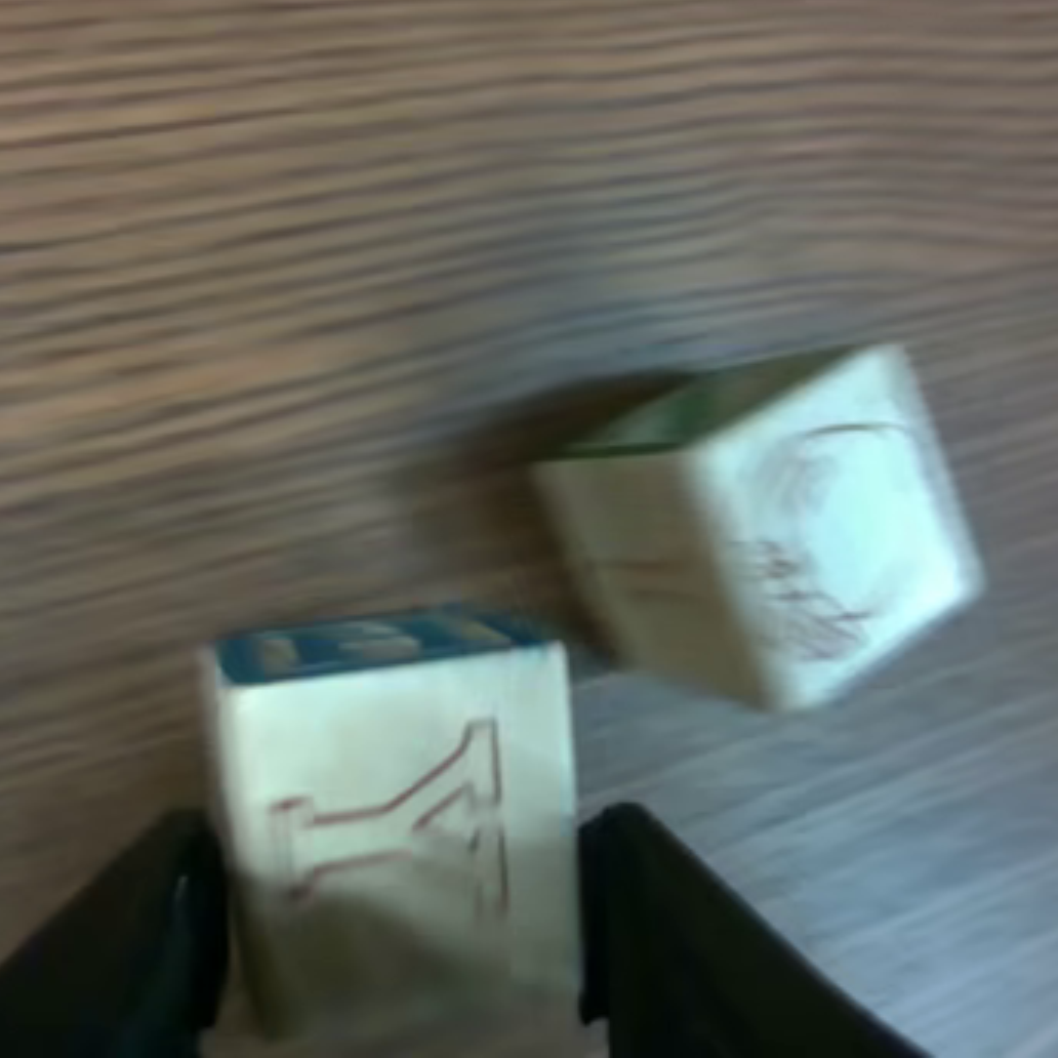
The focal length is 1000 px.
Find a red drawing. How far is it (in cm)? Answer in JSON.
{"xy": [435, 825], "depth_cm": 8.5}
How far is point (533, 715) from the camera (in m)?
0.09
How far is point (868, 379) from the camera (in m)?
0.10
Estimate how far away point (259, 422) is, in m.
0.11
